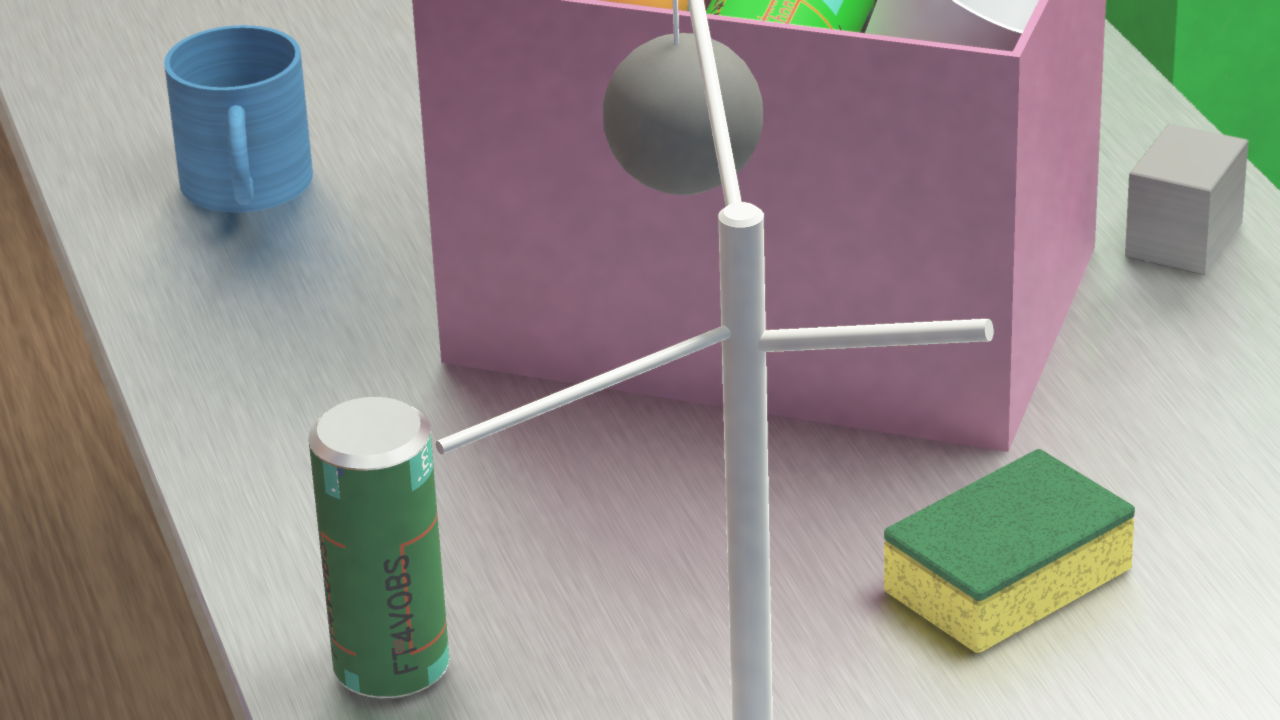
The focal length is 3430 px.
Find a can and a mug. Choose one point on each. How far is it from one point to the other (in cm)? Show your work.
Can: pixel (380, 546), depth ≈ 149.0 cm
Mug: pixel (239, 118), depth ≈ 185.6 cm
Offset across the image ≈ 23.6 cm
Depth offset = 185.6 - 149.0 = 36.6 cm
Total distance = √(offset across the image² + depth offset²) = √(23.6² + 36.6²) = 43.5 cm
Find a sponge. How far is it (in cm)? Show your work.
Pixel: (1008, 549)
Edges: (906, 604), (1113, 493)
Apparent size = √((1113 - 906)² + (604 - 493)²) = 235 px
Physical size ≈ 11.1 cm
Depth = focal length · physical size / apparent size = 3430 · 11.1 / 235 = 162.0 cm
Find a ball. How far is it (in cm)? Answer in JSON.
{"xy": [676, 115], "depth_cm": 138.7}
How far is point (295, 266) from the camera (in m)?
1.857
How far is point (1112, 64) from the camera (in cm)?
201.4
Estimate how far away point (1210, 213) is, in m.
1.797
